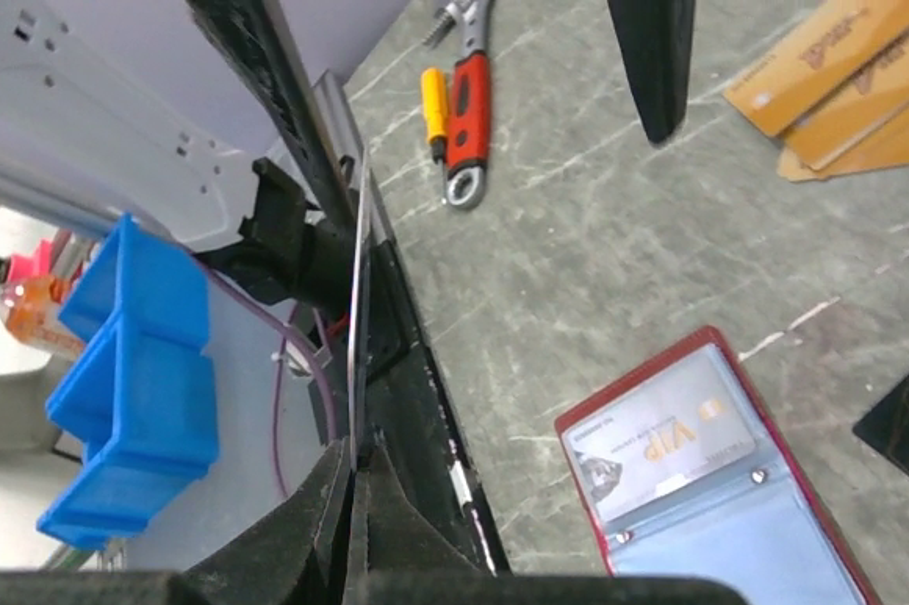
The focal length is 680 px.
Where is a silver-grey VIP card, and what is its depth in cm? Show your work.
Pixel: (667, 433)
Edge pixels: (579, 476), (731, 397)
Size in the image = √((731 − 579)² + (476 − 397)²) = 171 px
True size ≈ 8.7 cm
Depth = focal length × true size / size in the image = 680 × 8.7 / 171 = 34.6 cm
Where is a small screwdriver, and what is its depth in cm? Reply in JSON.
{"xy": [432, 78], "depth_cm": 56.9}
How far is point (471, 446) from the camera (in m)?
0.449
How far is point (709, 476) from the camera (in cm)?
32.1
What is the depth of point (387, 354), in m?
0.533
